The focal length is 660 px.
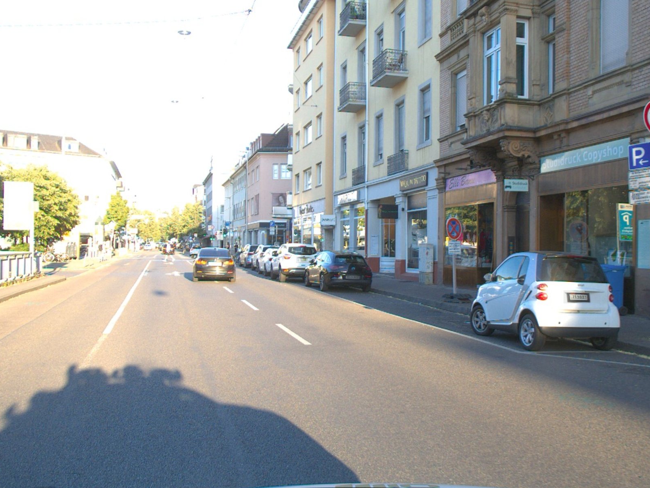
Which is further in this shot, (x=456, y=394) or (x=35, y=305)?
(x=35, y=305)

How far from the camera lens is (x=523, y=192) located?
766 inches

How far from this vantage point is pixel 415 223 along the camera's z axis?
1135 inches

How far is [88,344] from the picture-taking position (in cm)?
1059

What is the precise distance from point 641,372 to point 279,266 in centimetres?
2248

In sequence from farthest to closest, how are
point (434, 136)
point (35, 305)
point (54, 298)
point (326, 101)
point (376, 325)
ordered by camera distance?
1. point (326, 101)
2. point (434, 136)
3. point (54, 298)
4. point (35, 305)
5. point (376, 325)

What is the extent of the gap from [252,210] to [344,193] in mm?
41458

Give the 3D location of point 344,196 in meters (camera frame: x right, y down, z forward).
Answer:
(1.13, -2.57, 37.43)

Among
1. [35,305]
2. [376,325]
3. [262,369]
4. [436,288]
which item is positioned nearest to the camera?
[262,369]

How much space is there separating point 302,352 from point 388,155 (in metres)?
21.8

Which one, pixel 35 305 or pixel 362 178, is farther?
pixel 362 178

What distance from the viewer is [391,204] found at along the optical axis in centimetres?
3278

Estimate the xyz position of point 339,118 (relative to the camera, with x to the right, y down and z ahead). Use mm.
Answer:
(895, -7139, 39210)

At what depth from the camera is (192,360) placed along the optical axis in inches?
356

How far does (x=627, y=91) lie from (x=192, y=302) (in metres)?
12.2

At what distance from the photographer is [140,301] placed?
18.7m

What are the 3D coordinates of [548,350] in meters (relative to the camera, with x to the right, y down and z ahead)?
(3.57, 1.62, 10.33)

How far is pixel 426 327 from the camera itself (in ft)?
43.2

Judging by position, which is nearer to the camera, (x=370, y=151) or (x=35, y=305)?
(x=35, y=305)

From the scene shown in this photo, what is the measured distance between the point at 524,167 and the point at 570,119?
2.71 m

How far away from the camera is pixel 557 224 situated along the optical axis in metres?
18.0

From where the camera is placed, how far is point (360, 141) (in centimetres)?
3536

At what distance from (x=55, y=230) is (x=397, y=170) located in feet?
106
